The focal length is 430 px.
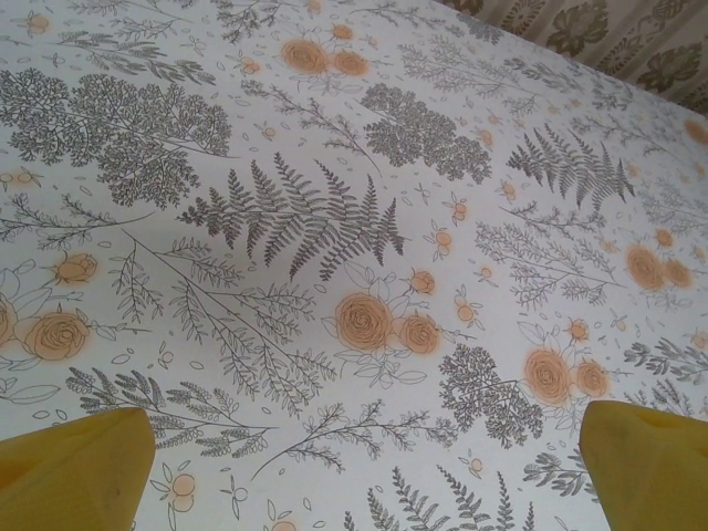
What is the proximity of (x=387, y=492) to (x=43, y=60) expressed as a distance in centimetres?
36.0

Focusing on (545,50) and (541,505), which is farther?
(545,50)

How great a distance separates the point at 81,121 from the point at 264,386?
21.2 cm

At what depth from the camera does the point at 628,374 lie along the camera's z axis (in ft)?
1.13

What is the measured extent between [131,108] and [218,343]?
178mm

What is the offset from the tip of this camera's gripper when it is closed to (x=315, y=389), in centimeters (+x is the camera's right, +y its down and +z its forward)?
(-2.7, 4.1, 16.7)

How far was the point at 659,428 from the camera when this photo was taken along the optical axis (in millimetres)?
75

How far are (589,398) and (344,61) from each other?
34.5 centimetres

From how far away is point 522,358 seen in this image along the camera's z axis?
0.32m

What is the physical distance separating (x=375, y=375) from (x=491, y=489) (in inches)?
4.03

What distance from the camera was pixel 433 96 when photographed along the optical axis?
0.40 metres

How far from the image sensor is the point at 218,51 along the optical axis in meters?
0.34

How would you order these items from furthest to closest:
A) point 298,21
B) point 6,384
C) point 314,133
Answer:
point 298,21 > point 314,133 > point 6,384

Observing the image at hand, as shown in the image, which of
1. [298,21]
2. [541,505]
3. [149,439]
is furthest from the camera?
[298,21]

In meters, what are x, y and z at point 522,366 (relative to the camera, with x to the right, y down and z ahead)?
(0.121, 0.074, 0.314)

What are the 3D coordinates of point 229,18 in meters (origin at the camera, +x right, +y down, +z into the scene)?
(-0.108, -0.210, 0.361)

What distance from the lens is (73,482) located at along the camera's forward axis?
7.0 centimetres

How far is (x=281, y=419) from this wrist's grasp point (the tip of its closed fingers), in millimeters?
170

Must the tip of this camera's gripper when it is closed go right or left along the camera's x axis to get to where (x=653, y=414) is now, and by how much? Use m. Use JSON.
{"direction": "right", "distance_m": 0.055}

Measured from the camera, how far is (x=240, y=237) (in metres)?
0.28

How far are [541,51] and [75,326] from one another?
0.54 m

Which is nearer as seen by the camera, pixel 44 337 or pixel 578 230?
pixel 44 337

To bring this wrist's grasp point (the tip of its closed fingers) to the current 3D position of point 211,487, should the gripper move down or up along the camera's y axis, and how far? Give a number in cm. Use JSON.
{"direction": "down", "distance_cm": 8.1}

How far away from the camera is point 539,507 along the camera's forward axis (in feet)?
0.90

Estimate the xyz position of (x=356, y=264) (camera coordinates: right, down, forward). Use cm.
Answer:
(-0.1, -0.1, 30.5)

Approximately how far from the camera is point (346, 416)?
0.26 meters

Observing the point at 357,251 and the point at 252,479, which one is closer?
the point at 252,479
